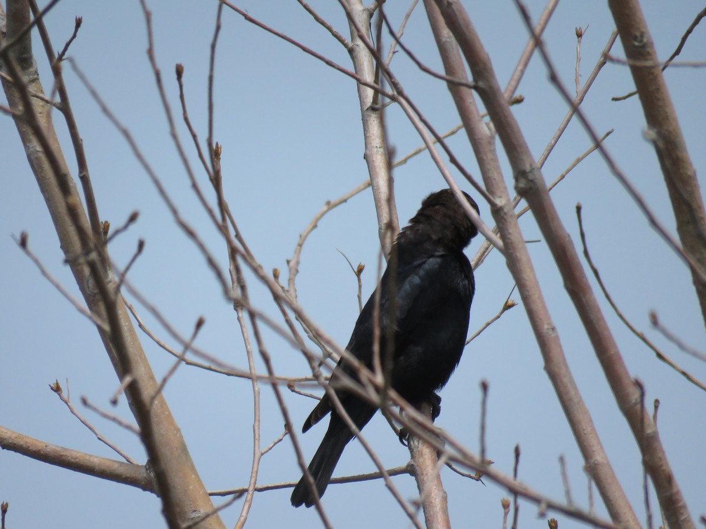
Determine whether the black bird at 405,327 is positioned at a distance of less than 30 centimeters from the camera. Return a boolean. False
Give the depth of the surface at 649,95 relative to the camera. Tell me briefly. The surface at 649,95 sits about 31.1 centimeters away.
The surface at 696,250 — depth? Tell me briefly. It's 31.3 centimeters away.
Tell me the distance from the viewpoint to the surface at 421,347. Tell me briefly. Around 53.9 centimeters.
Please report the distance between the lens and the surface at 456,273. Tell me briefly. Its depth is about 54.9 centimeters.
distance from the surface at 421,347 to the black bird at 405,327? Tell me briefly. Roughly 1.3 centimeters in a straight line.
Find the distance between the surface at 649,95 and the surface at 456,273. Tell me briefly. About 24.7 centimeters apart.
